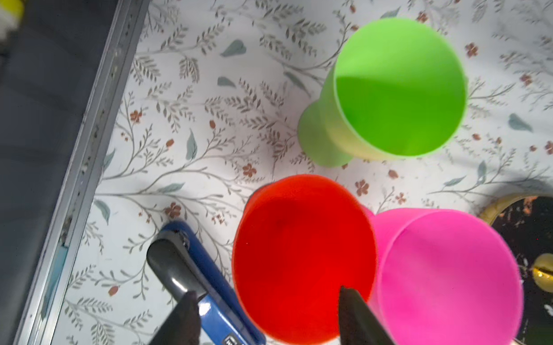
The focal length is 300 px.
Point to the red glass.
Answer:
(304,261)

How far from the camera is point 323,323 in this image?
7.27 inches

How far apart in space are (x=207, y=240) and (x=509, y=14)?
17.72 inches

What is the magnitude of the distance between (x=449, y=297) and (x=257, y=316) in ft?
0.44

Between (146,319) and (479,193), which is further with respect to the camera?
(479,193)

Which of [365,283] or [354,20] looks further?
[354,20]

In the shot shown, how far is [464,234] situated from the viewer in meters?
0.20

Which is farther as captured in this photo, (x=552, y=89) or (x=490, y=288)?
(x=552, y=89)

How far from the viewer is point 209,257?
0.33 metres

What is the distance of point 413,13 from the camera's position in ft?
1.18

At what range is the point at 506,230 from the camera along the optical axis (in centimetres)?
33.6

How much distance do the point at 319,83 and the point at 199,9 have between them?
0.542ft

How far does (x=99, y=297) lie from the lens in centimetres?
31.8

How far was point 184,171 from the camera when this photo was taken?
33.0 centimetres

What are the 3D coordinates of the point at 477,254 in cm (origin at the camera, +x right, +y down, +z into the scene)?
(12.6, 4.7, 20.0)

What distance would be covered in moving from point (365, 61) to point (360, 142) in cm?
7.7

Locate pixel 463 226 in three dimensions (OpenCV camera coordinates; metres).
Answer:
(0.115, 0.030, 0.193)

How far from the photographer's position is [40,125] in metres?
0.30
